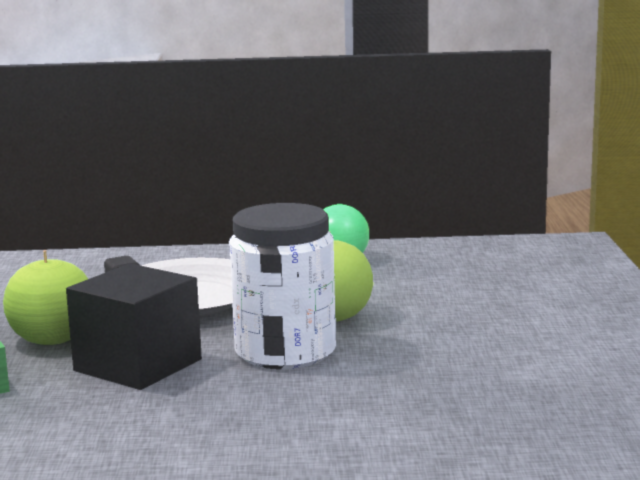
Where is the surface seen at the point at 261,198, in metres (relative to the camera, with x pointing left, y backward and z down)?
(0.078, -1.606, -0.056)

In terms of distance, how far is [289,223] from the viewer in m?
0.912

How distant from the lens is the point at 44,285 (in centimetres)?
96.6

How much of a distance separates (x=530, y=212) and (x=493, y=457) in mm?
872

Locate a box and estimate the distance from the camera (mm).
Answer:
(134, 325), 890 mm

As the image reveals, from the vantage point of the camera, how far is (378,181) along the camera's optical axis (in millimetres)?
1604

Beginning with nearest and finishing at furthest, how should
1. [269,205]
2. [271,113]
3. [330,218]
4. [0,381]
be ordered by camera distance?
1. [0,381]
2. [269,205]
3. [330,218]
4. [271,113]

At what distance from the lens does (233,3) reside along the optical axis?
3.700m

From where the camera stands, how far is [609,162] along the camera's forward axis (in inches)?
121.35

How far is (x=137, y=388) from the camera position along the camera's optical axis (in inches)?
35.64

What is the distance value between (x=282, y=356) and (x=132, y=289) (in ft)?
0.414

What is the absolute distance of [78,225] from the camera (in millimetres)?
1609

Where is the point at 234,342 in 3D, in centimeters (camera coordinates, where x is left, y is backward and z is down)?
(6.9, -96.3, 8.2)

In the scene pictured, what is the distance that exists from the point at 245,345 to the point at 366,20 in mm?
1495

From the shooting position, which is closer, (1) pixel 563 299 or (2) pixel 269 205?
(2) pixel 269 205

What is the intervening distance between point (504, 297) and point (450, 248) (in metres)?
0.157

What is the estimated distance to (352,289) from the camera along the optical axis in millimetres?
1003

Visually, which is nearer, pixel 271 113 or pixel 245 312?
pixel 245 312
